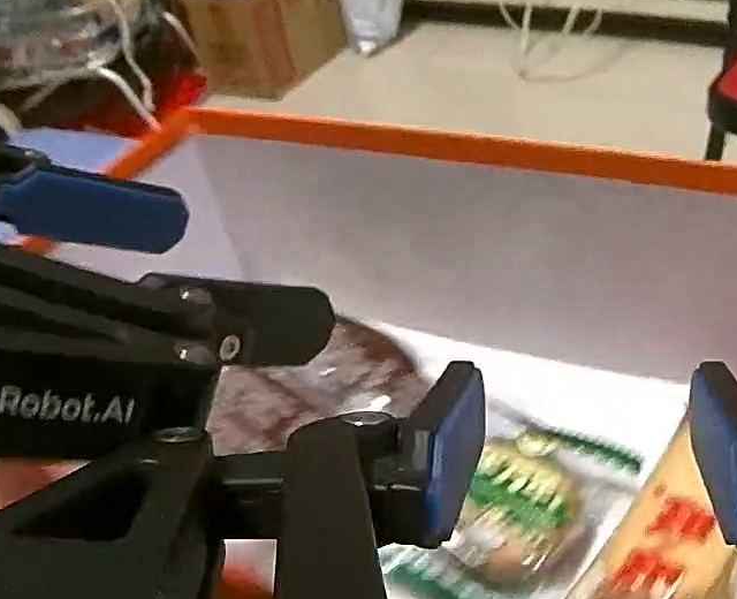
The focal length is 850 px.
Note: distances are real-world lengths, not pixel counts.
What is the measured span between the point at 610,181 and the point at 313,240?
140 millimetres

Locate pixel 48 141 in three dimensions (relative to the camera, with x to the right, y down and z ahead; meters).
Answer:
(-0.253, -0.111, 0.628)

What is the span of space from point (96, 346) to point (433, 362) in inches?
9.03

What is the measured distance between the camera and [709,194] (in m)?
0.245

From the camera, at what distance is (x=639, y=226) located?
26.6 cm

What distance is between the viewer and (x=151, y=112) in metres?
1.503

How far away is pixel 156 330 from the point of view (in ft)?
0.469

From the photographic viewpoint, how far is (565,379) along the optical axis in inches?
12.60

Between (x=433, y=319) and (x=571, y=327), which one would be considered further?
(x=433, y=319)

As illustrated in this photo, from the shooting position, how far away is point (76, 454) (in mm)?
120

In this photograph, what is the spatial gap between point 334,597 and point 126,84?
1518 millimetres

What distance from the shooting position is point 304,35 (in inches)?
61.15

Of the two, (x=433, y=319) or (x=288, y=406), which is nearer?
(x=288, y=406)

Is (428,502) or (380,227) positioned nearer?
(428,502)

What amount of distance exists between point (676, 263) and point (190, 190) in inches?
8.19

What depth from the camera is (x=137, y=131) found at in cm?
153.7

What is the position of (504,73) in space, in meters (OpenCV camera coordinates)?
(0.229, -0.388, 1.428)

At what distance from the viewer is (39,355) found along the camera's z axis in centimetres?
11.3

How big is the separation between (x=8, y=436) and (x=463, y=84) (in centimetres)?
139.0

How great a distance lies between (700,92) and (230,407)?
115.0 centimetres

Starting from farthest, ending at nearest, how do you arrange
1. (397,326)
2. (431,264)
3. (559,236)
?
(397,326)
(431,264)
(559,236)

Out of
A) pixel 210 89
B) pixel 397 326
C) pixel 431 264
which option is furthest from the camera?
pixel 210 89

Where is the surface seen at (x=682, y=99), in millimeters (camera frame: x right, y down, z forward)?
(481, -308, 1240)
